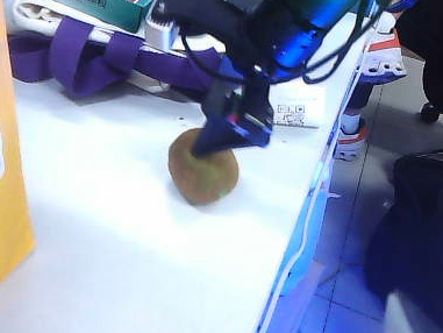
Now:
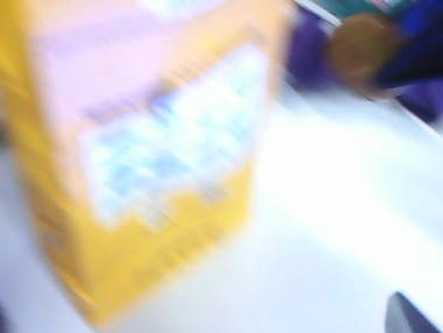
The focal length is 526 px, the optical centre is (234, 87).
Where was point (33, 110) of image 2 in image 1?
out of view
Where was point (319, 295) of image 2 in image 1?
[119, 297]
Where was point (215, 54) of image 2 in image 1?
out of view
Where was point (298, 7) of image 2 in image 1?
[57, 15]
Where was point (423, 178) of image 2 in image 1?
hidden
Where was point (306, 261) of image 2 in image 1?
[103, 268]
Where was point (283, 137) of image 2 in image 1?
[64, 151]
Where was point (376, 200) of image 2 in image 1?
[166, 189]
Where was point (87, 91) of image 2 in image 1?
out of view
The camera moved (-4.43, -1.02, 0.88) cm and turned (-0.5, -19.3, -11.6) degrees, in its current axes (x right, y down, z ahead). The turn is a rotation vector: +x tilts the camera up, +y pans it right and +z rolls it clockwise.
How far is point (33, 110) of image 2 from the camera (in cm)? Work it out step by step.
Same point in image 1: out of view, so can't triangulate
Estimated depth ≈ 24.5 cm
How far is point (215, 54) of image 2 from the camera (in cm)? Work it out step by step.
Same point in image 1: out of view, so can't triangulate
Estimated depth ≈ 26.8 cm
